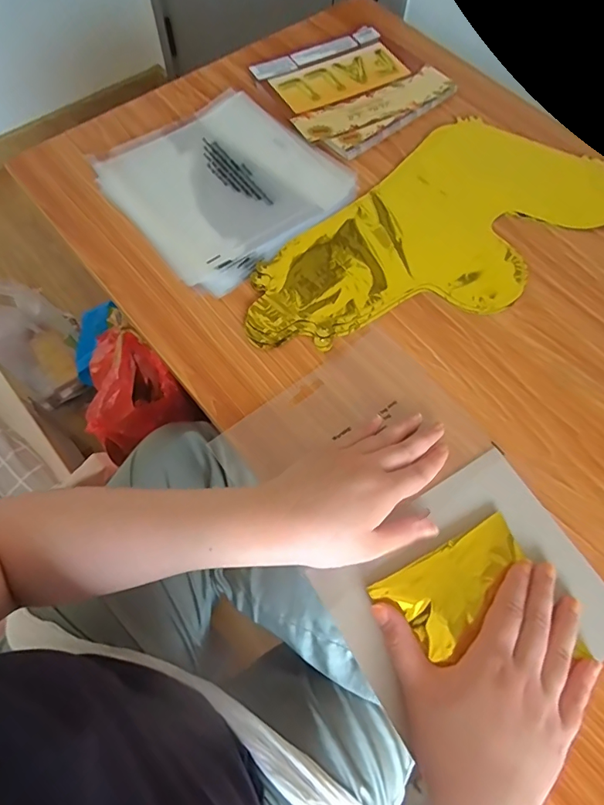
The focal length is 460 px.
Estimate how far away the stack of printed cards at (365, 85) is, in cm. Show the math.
Edges: (306, 140), (426, 65)
Actual span ≈ 17.4 cm
Apparent span = √((426 − 306)² + (140 − 65)²) = 142 px
Depth = focal length × actual span ÷ apparent span = 460 × 17.4 ÷ 142 = 56.4 cm
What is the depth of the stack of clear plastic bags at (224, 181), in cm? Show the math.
Edges: (177, 276), (334, 159)
Actual span ≈ 21.2 cm
Apparent span = √((334 − 177)² + (276 − 159)²) = 196 px
Depth = focal length × actual span ÷ apparent span = 460 × 21.2 ÷ 196 = 49.8 cm
